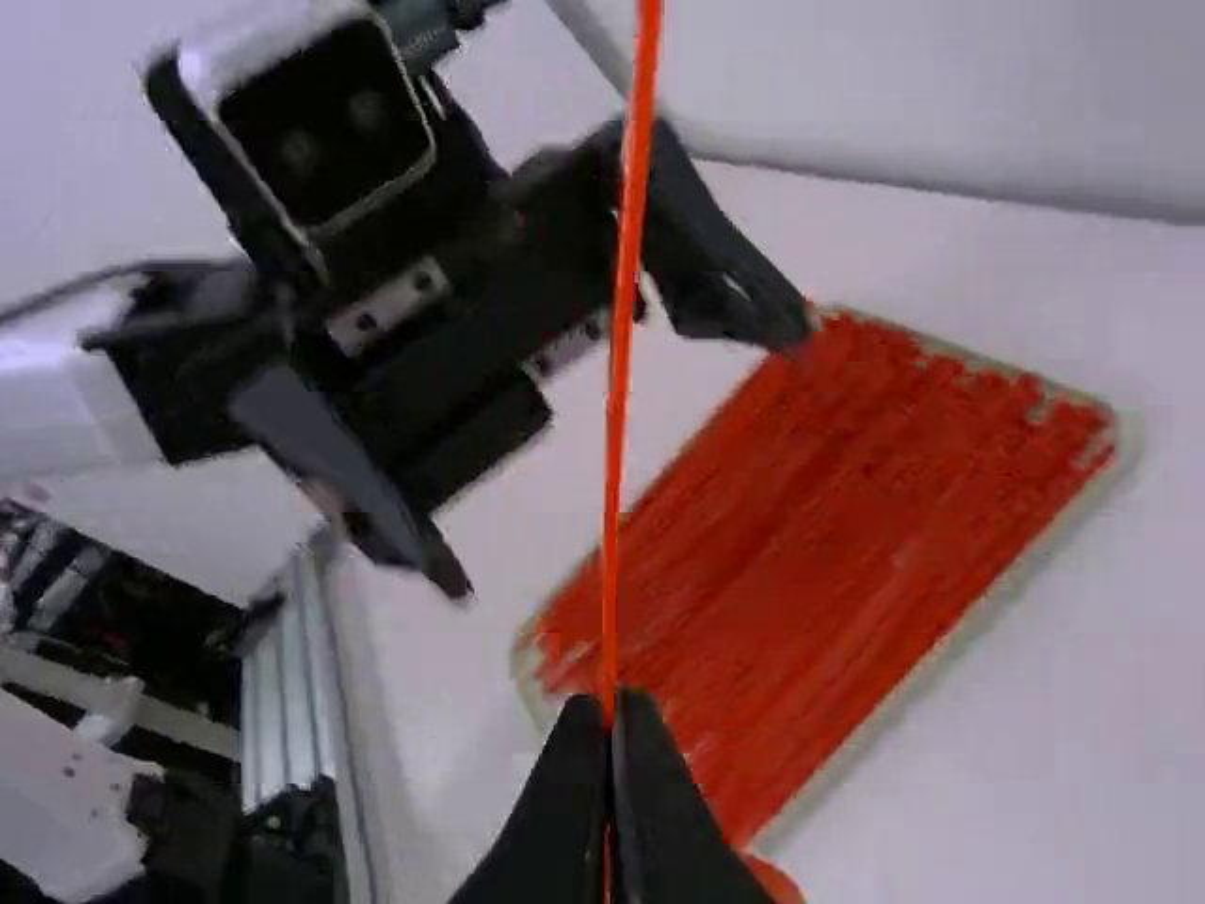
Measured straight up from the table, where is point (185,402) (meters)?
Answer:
~0.328 m
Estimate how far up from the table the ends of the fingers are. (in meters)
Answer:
~0.301 m
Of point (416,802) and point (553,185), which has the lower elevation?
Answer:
point (416,802)
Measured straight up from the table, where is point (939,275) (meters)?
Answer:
~0.000 m
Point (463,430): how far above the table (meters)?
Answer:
~0.276 m
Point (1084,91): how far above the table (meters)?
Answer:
~0.072 m
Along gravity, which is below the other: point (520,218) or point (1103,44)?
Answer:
point (1103,44)
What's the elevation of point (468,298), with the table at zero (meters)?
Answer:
~0.300 m
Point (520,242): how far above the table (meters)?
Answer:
~0.300 m
